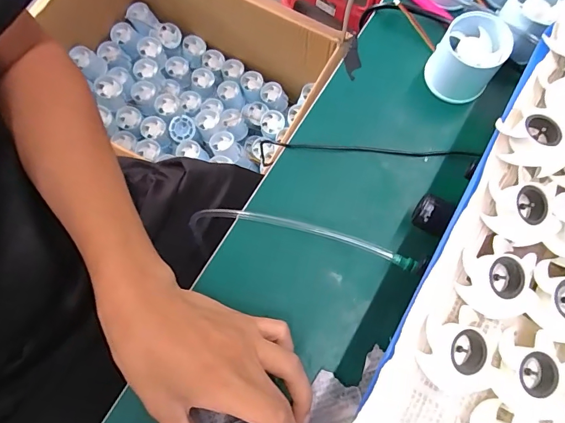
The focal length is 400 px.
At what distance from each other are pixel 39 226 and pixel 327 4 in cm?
102.5

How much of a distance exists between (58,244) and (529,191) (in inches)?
14.39

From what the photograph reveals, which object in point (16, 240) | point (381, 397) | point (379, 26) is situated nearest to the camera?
point (381, 397)

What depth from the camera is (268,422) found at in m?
0.243

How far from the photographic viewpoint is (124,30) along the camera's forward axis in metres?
0.928

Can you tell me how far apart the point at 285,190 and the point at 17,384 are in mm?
323

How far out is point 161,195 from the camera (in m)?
0.504

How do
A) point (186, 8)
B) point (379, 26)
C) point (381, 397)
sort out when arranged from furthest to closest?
point (186, 8) → point (379, 26) → point (381, 397)

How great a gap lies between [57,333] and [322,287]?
0.285m

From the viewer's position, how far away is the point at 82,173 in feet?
0.995

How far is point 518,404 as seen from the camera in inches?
8.01

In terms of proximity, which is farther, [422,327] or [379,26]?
[379,26]

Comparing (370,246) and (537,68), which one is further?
(370,246)

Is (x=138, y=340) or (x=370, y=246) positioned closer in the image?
(x=138, y=340)

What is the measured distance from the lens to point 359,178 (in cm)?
33.4

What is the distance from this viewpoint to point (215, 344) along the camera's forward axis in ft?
0.863

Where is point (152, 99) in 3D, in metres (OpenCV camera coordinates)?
(-0.277, -0.243, 0.885)

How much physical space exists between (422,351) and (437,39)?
0.275 metres

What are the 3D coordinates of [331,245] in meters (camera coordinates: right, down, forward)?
(0.039, 0.026, 0.314)

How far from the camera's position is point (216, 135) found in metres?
0.866

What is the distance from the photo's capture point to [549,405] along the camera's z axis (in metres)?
0.201

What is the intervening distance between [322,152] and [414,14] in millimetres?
152

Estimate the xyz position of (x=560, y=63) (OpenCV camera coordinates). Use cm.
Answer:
(18.0, -9.6, 25.1)
